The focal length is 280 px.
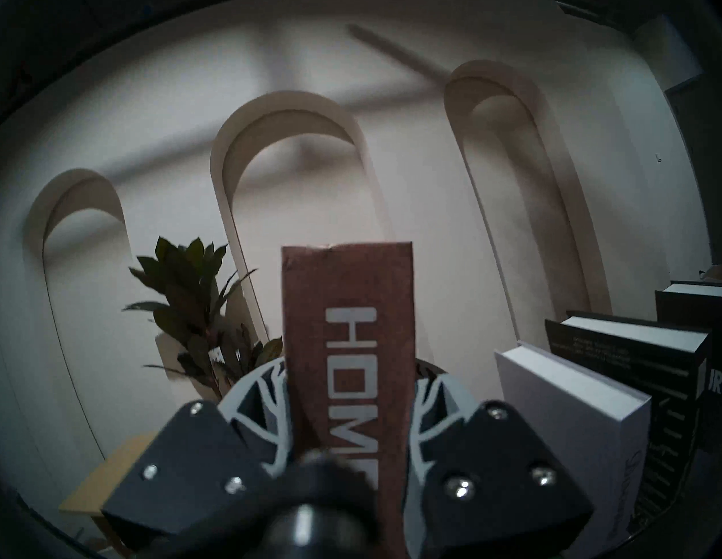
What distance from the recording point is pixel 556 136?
162.1cm

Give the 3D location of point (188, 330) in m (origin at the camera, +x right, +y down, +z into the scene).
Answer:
(-0.718, 0.213, 1.092)

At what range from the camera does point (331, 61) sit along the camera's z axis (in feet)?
4.511

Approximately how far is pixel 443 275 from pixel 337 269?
140.9cm

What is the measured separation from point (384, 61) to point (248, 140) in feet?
2.918

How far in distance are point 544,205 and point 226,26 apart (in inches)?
89.20

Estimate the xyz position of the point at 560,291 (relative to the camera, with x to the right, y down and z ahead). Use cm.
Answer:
(133.1, 8.2, 175.4)

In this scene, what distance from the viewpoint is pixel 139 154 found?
1.221 meters

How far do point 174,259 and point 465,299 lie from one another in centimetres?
135.3

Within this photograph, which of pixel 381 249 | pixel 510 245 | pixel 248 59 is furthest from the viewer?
pixel 510 245

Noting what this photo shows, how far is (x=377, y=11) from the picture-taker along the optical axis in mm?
1421

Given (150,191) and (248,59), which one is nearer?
(150,191)

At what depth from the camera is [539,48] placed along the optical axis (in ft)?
5.210

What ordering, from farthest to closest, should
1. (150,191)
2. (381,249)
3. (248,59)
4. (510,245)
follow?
(510,245)
(248,59)
(150,191)
(381,249)

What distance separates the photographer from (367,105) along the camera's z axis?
4.588 ft

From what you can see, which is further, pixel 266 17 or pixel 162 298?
pixel 266 17

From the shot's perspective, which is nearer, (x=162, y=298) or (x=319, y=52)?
(x=162, y=298)

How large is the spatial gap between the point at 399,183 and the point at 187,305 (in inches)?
44.39

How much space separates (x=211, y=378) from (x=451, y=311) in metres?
1.191

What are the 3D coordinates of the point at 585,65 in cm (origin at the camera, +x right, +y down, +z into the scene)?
(175.6, -165.5, 165.7)

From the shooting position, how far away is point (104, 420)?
1320 millimetres

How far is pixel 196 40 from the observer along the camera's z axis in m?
1.266

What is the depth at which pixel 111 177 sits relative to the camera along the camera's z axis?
1.195 meters
